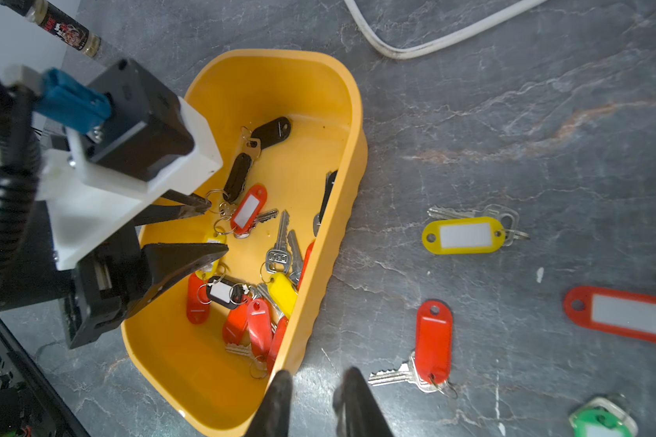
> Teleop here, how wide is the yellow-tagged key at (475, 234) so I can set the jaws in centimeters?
Roughly 2.2 centimetres.
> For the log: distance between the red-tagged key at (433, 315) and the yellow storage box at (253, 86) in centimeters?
Roughly 22.2 centimetres.
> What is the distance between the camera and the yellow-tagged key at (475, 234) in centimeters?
Roughly 17.3 centimetres.
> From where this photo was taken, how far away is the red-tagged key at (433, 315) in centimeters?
Roughly 17.9 centimetres.
